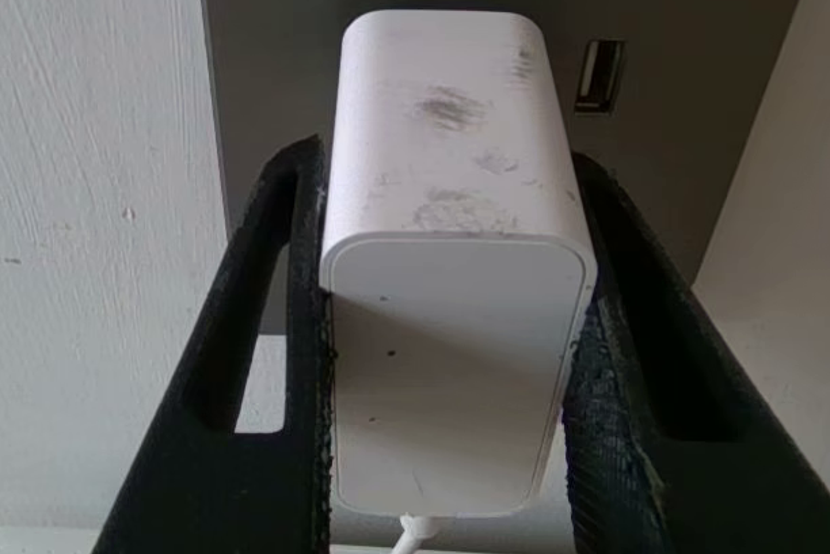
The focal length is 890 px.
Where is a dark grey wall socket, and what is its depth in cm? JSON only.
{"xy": [711, 61], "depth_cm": 13.1}
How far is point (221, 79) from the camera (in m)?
0.13
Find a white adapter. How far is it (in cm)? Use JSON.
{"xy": [457, 279], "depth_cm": 9.8}
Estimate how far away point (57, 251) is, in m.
0.17
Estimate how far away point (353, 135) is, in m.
0.11
